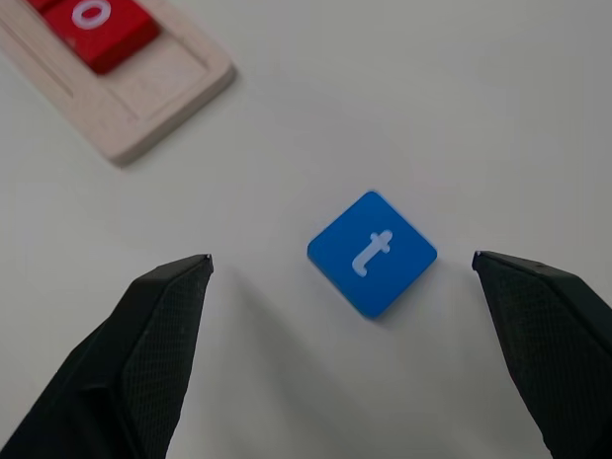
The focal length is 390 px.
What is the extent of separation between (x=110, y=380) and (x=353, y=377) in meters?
0.077

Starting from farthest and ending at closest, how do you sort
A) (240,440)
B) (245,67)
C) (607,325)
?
(245,67) → (240,440) → (607,325)

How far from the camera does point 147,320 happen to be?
65 mm

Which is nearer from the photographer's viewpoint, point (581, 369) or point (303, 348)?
point (581, 369)

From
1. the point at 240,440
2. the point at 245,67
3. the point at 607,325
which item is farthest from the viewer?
the point at 245,67

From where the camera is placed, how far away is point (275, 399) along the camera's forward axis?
114 millimetres

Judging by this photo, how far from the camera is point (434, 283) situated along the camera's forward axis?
123 mm

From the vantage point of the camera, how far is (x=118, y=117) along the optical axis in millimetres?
139

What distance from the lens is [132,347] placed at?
2.37 inches

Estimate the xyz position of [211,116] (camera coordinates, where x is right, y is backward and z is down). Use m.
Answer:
(-0.036, -0.149, -0.043)

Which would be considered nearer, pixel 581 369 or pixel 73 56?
pixel 581 369

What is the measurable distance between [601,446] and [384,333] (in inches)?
2.47

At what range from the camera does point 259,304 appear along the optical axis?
122mm

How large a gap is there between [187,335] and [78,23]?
0.127 metres

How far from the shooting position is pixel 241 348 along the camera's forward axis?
117mm

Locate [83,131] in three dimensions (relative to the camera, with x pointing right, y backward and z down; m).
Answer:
(-0.079, -0.137, -0.035)

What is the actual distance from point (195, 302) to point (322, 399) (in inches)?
1.99

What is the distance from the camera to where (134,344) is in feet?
0.200

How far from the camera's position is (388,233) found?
116mm

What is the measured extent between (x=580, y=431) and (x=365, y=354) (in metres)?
0.061

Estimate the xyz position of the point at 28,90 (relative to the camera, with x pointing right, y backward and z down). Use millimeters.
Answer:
(-107, -148, -54)

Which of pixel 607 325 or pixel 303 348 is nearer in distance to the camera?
pixel 607 325

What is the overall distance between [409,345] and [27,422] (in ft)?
0.312
